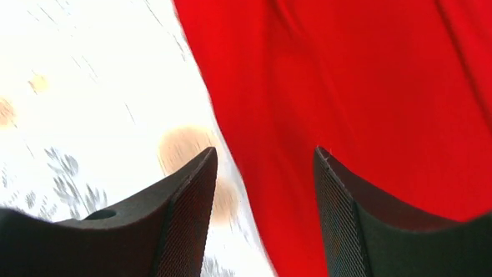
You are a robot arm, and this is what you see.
> left/right distance from the fingertips to the red fabric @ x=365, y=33
[A] right by 7.1 centimetres
[B] left by 7.1 centimetres
[A]
> Quick check: fingertips to the red fabric, along the approach axis, how far?
[A] 11.0 centimetres
[B] 6.1 centimetres
[A]
